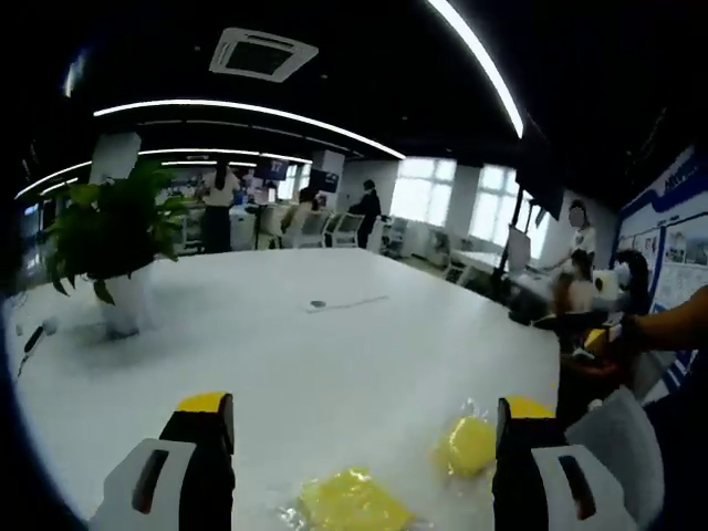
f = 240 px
Query: Would you say the point at (429,334) lies more than 40 cm from where the camera is? Answer yes or no.
Result: yes
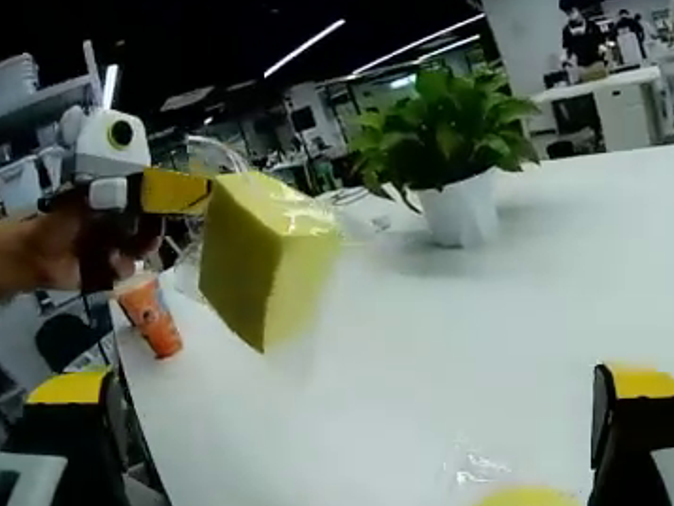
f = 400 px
Query: Would you say the yellow cube block near (265,253) lies more than 10 cm from where the camera is? Answer yes or no.
Result: yes
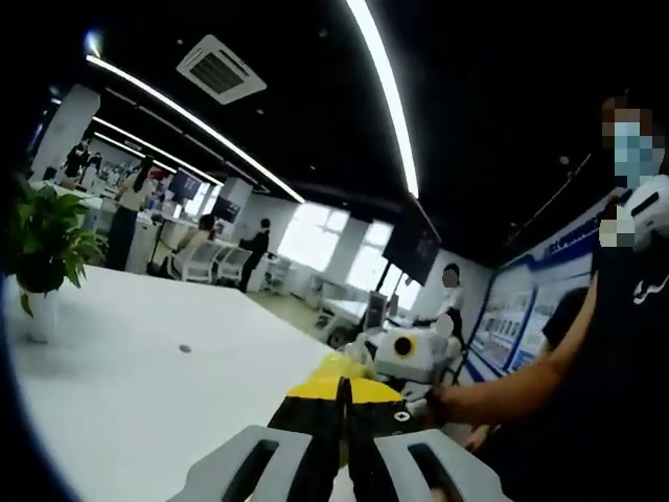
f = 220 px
Query: Would you say the small round disc near (186,348) lies more than 20 cm from where the camera is? Answer yes or no.
Result: yes
